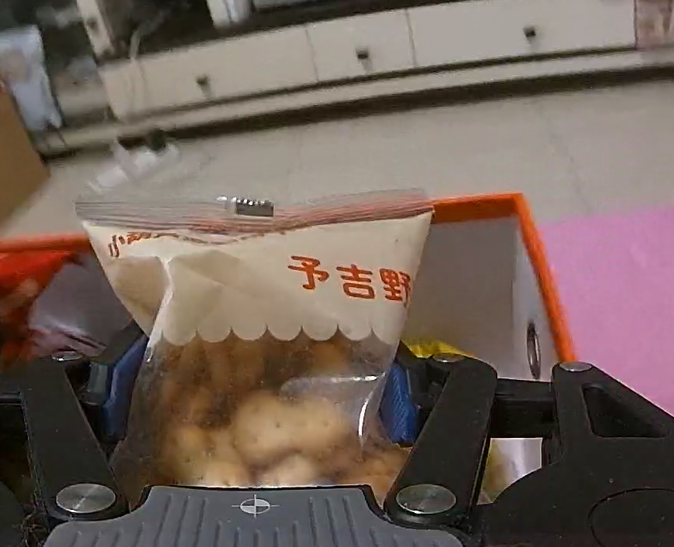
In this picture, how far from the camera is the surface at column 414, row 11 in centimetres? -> About 123.8 cm.
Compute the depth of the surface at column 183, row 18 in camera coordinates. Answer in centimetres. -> The depth is 141.5 cm.
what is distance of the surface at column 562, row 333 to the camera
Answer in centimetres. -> I'd say 14.0 cm.
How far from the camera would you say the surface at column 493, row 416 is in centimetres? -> 9.0 cm from the camera.
